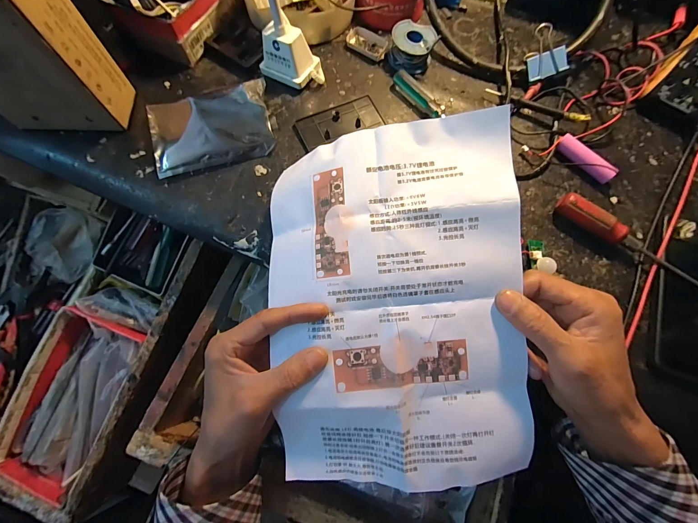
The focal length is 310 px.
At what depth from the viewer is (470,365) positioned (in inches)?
9.66

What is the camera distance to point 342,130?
0.343m

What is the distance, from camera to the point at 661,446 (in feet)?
0.754

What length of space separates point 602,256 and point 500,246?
16.1cm

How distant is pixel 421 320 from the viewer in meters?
0.245

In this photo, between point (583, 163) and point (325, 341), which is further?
point (583, 163)

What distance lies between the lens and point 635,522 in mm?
247

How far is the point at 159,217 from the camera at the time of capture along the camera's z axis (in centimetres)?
32.2

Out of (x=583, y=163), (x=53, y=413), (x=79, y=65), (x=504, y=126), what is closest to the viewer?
(x=504, y=126)

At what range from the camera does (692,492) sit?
229 mm

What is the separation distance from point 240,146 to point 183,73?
5.29 inches

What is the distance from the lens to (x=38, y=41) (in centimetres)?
24.1

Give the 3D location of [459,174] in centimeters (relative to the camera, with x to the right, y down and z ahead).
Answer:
(8.7, -6.9, 24.3)

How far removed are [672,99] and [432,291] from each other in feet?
1.233

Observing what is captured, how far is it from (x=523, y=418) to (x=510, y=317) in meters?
0.085

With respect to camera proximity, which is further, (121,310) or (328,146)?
(121,310)

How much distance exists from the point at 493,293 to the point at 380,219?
0.106 metres

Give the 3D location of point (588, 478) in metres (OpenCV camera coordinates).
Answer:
(0.207, 0.187, 0.267)

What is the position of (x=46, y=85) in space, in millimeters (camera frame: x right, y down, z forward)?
(-269, -156, 275)

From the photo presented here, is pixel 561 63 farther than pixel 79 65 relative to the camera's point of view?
Yes

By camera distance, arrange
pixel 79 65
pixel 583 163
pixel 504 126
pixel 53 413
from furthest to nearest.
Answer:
pixel 53 413, pixel 583 163, pixel 79 65, pixel 504 126

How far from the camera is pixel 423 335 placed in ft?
0.799

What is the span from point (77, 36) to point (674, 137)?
0.624 meters
